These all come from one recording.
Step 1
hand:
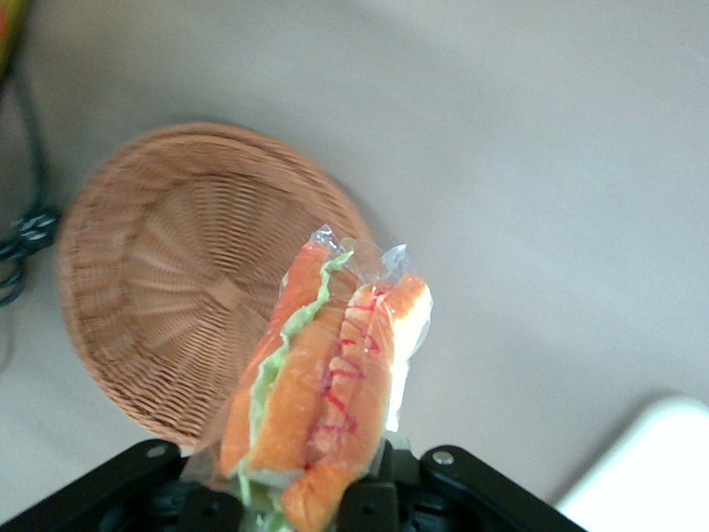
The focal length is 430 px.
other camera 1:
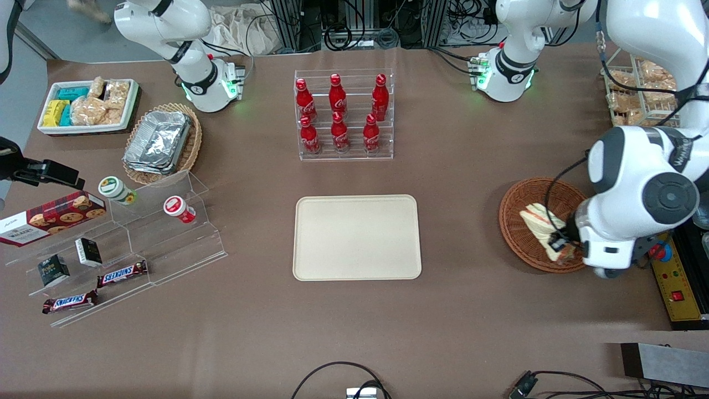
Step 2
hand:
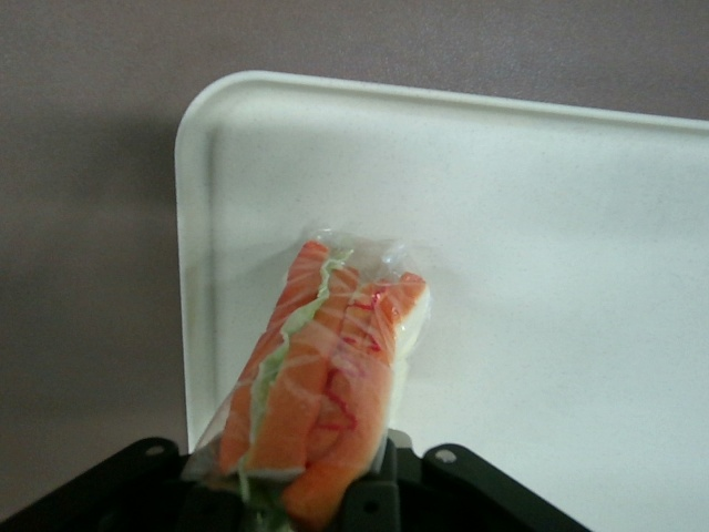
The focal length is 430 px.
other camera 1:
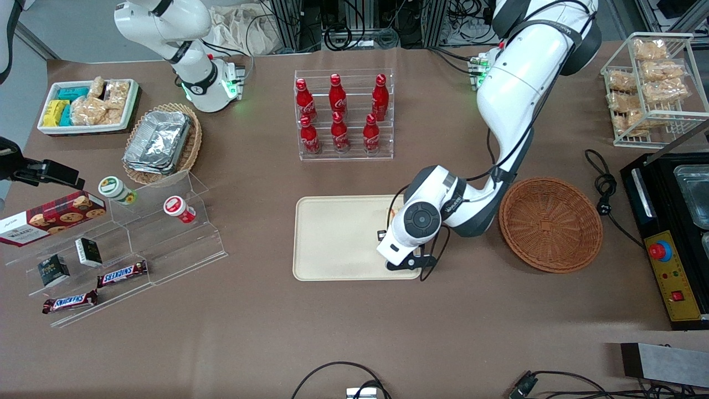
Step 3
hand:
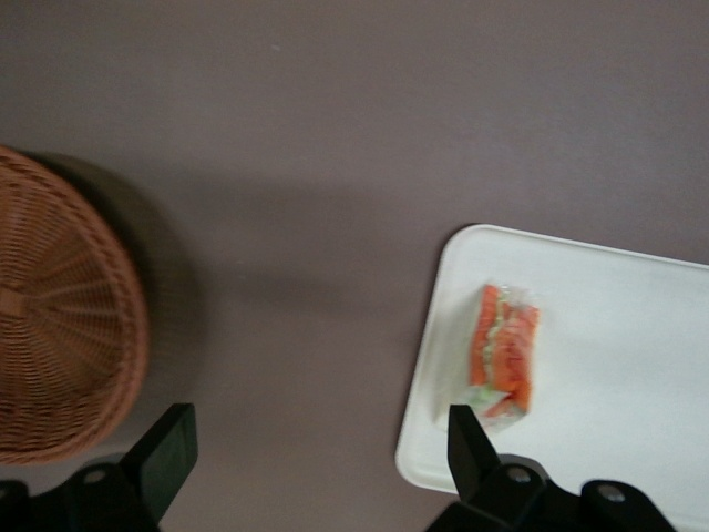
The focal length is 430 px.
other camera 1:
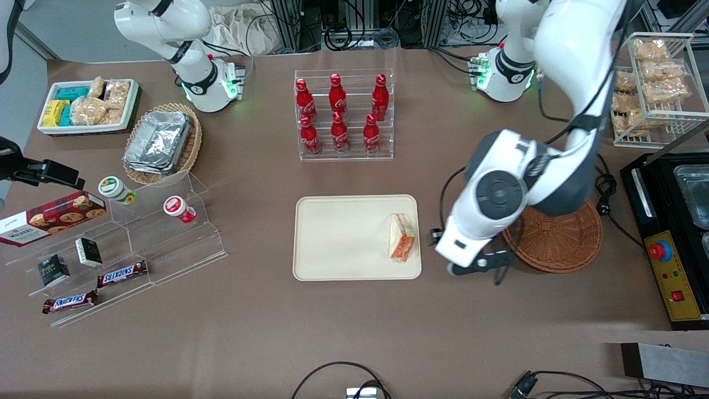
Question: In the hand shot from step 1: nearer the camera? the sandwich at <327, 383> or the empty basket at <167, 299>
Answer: The sandwich.

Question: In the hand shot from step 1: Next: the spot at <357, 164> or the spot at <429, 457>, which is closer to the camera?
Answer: The spot at <429, 457>.

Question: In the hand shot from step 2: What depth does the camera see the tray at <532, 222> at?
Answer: Roughly 19.2 cm.

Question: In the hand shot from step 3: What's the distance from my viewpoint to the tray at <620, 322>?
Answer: Roughly 37.9 cm.

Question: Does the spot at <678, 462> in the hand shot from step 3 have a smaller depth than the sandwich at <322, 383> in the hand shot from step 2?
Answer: No.

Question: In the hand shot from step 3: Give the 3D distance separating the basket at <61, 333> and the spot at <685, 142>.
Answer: Roughly 57.0 cm.

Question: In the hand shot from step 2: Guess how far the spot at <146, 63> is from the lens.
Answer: Roughly 16.7 cm.

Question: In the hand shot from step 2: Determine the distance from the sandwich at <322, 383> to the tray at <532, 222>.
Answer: Roughly 13.0 cm.

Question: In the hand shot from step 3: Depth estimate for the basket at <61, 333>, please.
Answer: Roughly 40.4 cm.

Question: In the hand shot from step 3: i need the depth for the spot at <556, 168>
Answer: Roughly 35.3 cm.

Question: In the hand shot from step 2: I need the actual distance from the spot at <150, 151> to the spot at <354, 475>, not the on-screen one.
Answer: Roughly 15.3 cm.

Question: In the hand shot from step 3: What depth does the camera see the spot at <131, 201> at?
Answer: Roughly 38.2 cm.

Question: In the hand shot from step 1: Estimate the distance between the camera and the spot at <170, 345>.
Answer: Roughly 42.4 cm.

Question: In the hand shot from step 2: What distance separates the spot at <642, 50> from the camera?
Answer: Roughly 17.0 cm.

